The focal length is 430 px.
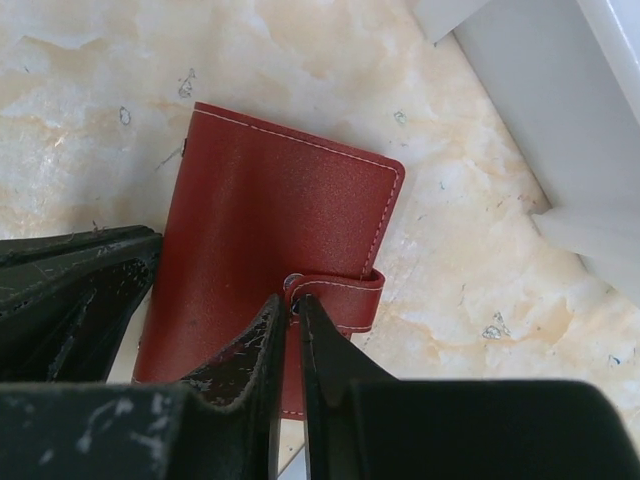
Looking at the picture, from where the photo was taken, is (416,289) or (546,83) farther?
(416,289)

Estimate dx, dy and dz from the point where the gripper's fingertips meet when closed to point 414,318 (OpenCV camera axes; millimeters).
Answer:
(48, 11, 30)

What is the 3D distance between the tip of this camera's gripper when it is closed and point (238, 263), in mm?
23

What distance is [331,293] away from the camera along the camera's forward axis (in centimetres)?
15.1

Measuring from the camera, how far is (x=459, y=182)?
0.170m

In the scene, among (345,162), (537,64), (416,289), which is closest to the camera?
(537,64)

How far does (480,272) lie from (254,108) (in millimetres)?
110

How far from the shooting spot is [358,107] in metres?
0.162

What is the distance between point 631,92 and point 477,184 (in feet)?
0.260

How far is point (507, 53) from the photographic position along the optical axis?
135 millimetres

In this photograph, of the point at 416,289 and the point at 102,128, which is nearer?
the point at 102,128

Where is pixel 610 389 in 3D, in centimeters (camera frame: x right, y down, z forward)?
(12.8, 6.6, 19.3)

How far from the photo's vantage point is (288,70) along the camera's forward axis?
157 millimetres

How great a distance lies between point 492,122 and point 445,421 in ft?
0.520

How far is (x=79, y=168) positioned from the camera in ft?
0.511

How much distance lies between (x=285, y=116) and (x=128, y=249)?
7.3cm

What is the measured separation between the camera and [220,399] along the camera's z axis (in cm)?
6.6

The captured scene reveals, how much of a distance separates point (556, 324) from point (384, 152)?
104 millimetres

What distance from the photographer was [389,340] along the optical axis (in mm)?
179

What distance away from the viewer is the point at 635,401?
19.5cm

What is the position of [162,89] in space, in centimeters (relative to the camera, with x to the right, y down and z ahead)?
(-5.7, -5.4, 15.4)

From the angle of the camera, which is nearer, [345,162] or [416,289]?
[345,162]

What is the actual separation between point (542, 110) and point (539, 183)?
0.045 metres

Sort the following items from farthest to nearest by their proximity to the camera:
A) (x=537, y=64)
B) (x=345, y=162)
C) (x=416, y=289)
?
(x=416, y=289)
(x=345, y=162)
(x=537, y=64)

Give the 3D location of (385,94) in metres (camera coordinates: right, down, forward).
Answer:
(0.024, -0.054, 0.162)

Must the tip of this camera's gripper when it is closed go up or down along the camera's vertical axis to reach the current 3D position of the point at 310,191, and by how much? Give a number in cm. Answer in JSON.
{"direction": "up", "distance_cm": 3.8}

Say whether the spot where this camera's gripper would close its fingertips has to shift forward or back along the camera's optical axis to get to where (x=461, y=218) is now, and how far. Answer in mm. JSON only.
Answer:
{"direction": "forward", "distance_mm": 24}
